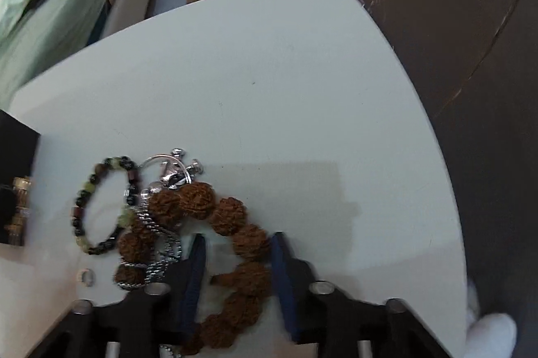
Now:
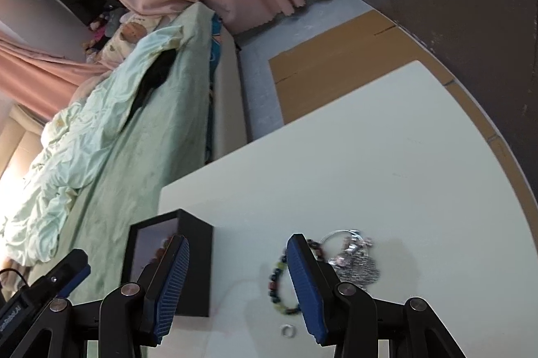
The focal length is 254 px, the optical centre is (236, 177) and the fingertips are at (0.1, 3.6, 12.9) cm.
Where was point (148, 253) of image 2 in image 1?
out of view
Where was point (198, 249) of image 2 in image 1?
[16, 160]
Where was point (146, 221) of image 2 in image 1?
out of view
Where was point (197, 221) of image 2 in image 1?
[20, 126]
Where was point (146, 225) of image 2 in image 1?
out of view
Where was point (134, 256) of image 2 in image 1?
out of view
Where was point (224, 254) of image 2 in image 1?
[44, 169]
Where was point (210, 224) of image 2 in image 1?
[37, 131]
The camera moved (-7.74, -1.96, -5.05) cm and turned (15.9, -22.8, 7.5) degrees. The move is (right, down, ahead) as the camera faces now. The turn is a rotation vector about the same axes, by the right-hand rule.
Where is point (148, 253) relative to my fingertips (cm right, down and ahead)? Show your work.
Same point in image 1: out of view, so can't triangulate
Depth by eye ~ 32.6 cm
Right of the camera ~ -12.2 cm
Down from the camera ~ 10.5 cm
From the fingertips = (right, down, depth) - fingertips = (-12.2, 10.5, 32.6) - (0.1, 3.6, 12.9) = (-12.3, 6.9, 19.7) cm
If I closed now, would that point be between the fingertips? no
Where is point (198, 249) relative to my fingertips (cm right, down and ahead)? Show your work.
Same point in image 1: (16, 160)
Lens distortion: too large to triangulate
Depth by eye ~ 27.6 cm
Right of the camera ~ -4.2 cm
Down from the camera ~ 8.1 cm
From the fingertips = (right, down, depth) - fingertips = (-4.2, 8.1, 27.6) - (0.1, 3.6, 12.9) = (-4.3, 4.5, 14.7) cm
If I closed now, would that point be between the fingertips? no
